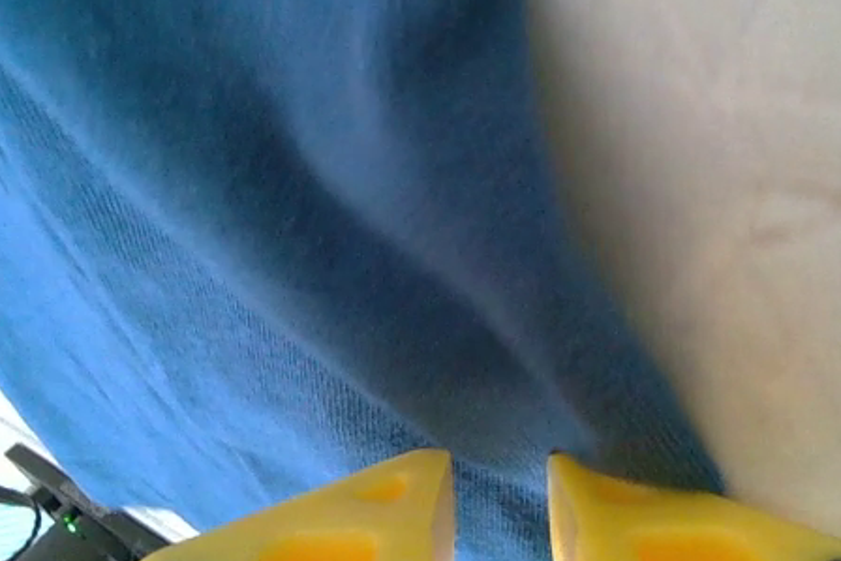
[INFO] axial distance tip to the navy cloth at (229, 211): 0.6 cm
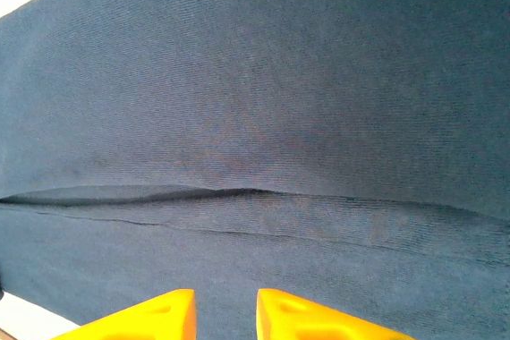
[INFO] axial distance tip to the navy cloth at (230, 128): 5.8 cm
